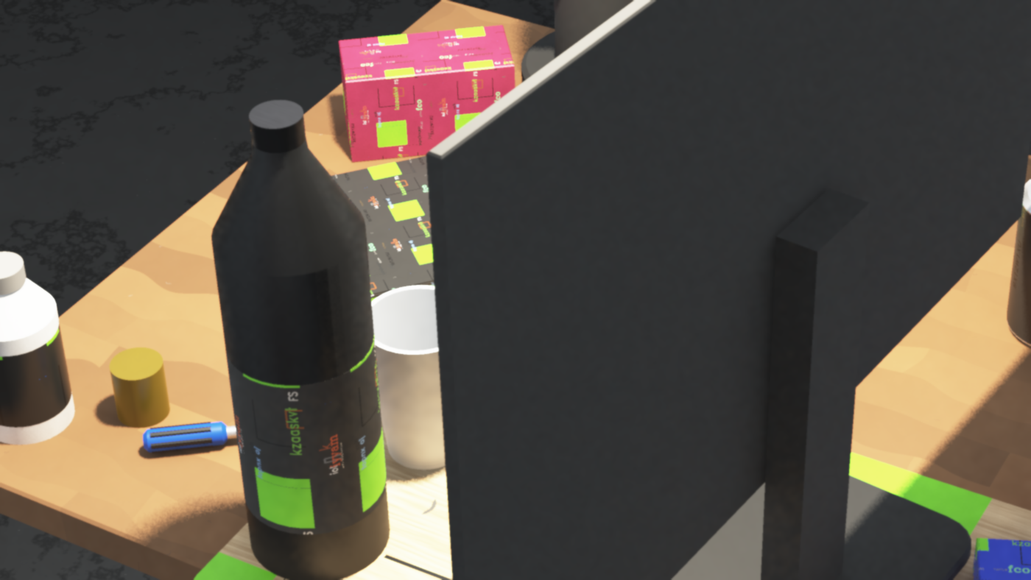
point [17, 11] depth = 3.8 m
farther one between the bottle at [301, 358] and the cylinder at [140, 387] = the cylinder
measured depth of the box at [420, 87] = 1.8 m
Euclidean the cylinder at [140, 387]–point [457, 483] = 0.5 m
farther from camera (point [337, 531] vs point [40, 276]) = point [40, 276]
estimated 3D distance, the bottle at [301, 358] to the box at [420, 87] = 0.5 m
